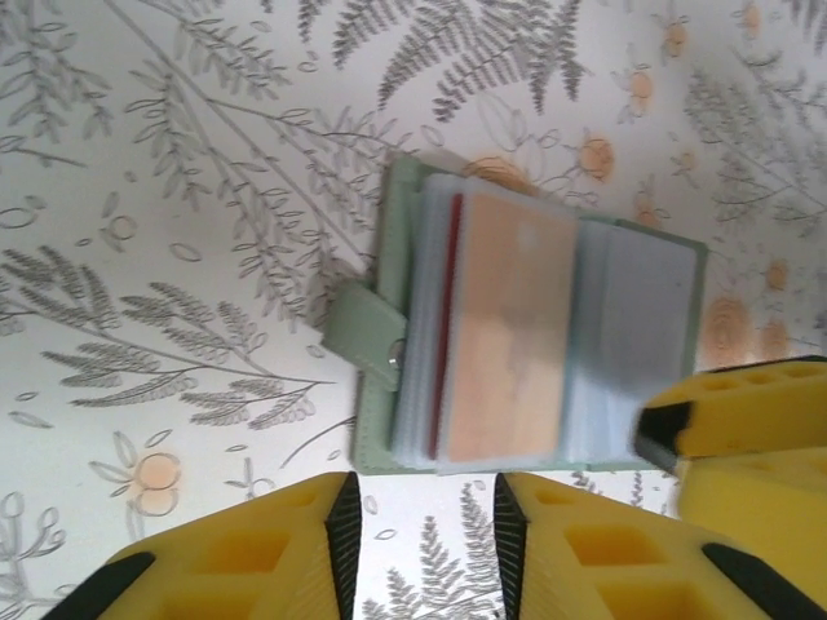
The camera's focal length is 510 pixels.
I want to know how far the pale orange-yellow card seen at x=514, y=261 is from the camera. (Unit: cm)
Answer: 17.0 cm
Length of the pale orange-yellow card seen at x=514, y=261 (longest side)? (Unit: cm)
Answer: 8.5 cm
